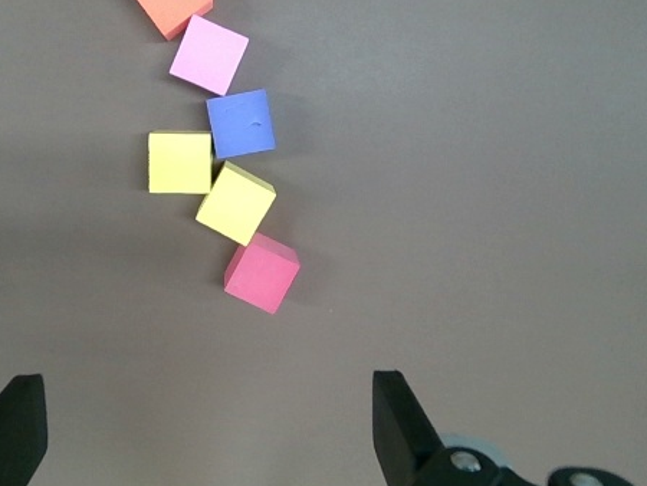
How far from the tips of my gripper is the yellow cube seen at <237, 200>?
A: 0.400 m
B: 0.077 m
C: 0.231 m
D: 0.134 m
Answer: A
